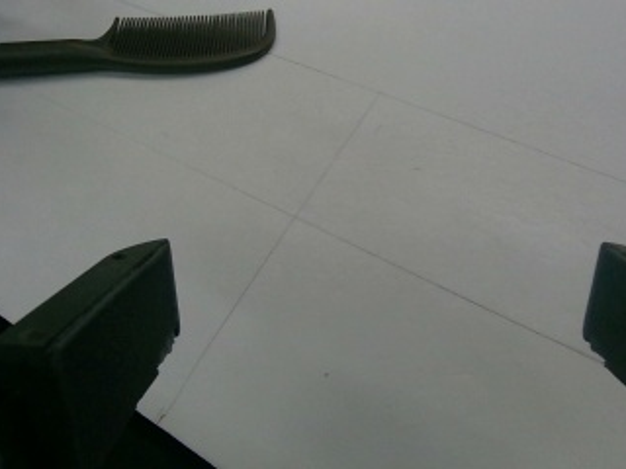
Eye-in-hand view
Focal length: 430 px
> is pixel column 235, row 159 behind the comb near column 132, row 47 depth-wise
No.
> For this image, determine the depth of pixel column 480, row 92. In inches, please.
9.3 in.
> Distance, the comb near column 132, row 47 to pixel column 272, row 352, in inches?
8.4 in.
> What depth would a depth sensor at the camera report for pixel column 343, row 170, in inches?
8.8 in.
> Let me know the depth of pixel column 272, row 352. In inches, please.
7.3 in.
